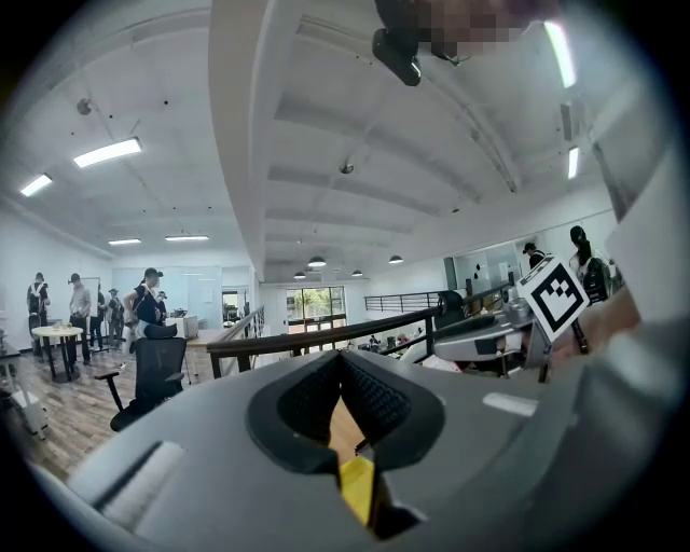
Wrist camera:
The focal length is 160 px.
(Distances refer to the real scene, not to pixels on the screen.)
Measure the straight-line distance from the spot at pixel (x=299, y=152) to the spot at pixel (x=248, y=350).
321 centimetres
Checking: how far is the spot at pixel (x=302, y=236) from the spot at pixel (x=274, y=203)?
201 centimetres
How far from the camera would you say the spot at pixel (x=274, y=203) is?
392 centimetres
Which sits in front relative to the camera, the spot at pixel (x=302, y=236) or the spot at pixel (x=248, y=350)?
the spot at pixel (x=248, y=350)
